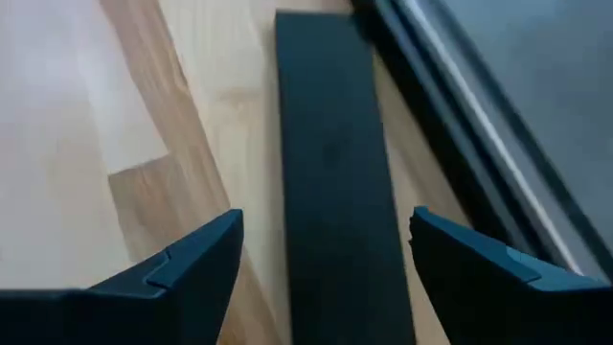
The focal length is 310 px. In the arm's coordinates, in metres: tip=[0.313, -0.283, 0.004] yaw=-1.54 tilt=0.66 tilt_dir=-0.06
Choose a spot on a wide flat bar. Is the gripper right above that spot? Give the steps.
Wide flat bar: at (340, 192)
Going straight down, the gripper lands at: (327, 233)
Offset right in the image ~ 0.007 m
Offset up in the image ~ 0.018 m
Image right, in the arm's axes = (cos(yaw), sin(yaw)) = (cos(-1.54), sin(-1.54)) = (0.031, -1.000)
Image up, in the arm's axes = (-sin(yaw), cos(yaw)) = (1.000, 0.031)
Move = offset right * image right + offset up * image up = 0.007 * (0.031, -1.000) + 0.018 * (1.000, 0.031) = (0.018, -0.006) m
Goal = tip + move = (0.313, -0.283) + (0.018, -0.006) = (0.331, -0.289) m
Distance to move = sqrt(0.018**2 + (-0.006)**2) = 0.019 m
Lined up (within 0.02 m)? 0.019 < 0.02, so yes
